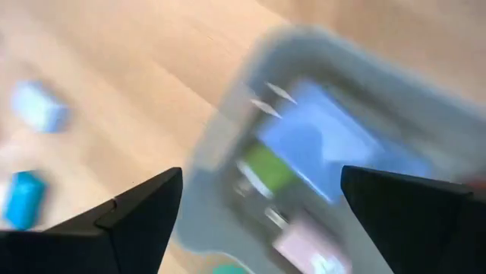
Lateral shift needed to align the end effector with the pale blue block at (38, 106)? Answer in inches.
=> 9.2 in left
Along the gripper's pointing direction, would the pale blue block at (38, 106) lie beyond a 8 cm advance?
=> yes
